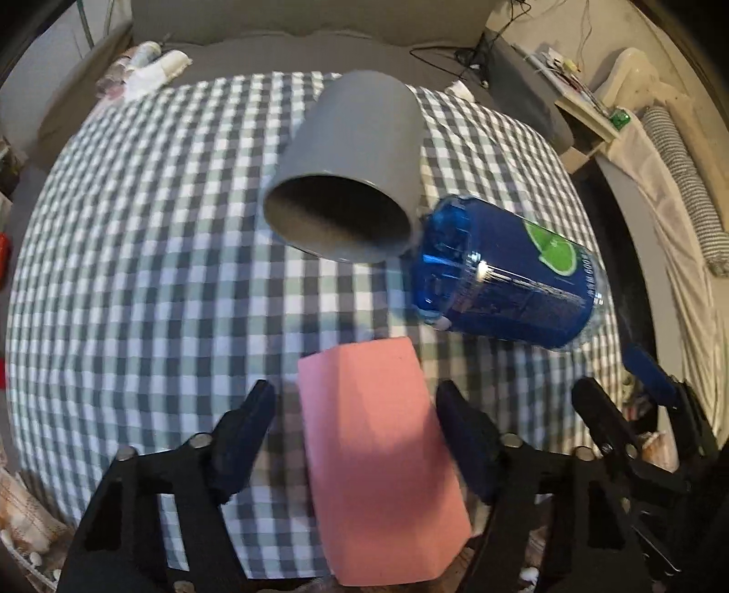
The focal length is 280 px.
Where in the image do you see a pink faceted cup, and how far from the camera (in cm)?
[378,461], 8.5 cm

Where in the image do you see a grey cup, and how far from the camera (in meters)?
[351,169], 0.091 meters

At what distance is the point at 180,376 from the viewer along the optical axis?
125mm

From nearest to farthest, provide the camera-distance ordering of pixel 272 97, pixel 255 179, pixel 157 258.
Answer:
1. pixel 157 258
2. pixel 255 179
3. pixel 272 97

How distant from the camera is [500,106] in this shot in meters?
0.591

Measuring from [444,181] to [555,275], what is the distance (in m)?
0.117

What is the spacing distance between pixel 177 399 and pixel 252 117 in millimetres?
205

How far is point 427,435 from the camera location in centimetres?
9.3

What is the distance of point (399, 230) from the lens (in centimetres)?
13.5

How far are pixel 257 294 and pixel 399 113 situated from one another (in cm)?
11.9

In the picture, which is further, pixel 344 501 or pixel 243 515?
pixel 243 515

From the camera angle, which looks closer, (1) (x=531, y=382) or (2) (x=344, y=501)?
(2) (x=344, y=501)

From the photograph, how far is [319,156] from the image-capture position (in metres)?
0.093

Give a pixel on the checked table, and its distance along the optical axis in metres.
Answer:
[136,274], 0.131 metres

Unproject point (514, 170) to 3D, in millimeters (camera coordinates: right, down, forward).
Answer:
(145, -128, 200)

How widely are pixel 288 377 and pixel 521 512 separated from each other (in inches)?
4.66

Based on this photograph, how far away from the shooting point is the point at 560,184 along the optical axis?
0.231 metres

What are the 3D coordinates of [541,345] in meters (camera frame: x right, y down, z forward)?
(0.107, 0.019, 0.133)

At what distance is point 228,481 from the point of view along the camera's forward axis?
0.064 meters

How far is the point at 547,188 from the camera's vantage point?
22.1 centimetres

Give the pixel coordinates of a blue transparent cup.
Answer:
(505, 278)
